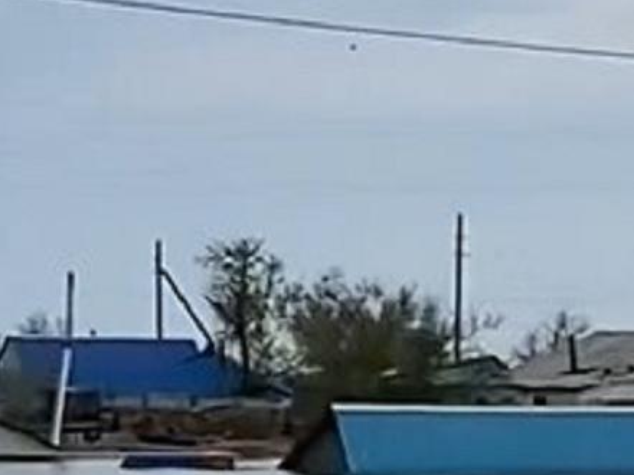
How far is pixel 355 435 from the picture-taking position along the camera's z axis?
6117 centimetres

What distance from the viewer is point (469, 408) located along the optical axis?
67230 millimetres

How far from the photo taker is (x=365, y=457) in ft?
198

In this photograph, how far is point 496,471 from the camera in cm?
6150

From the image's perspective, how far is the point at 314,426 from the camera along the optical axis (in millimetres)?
63947

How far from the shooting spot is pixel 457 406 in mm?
69727

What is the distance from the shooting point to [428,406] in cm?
6978

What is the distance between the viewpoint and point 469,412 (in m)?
64.0

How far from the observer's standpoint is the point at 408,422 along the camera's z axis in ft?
203
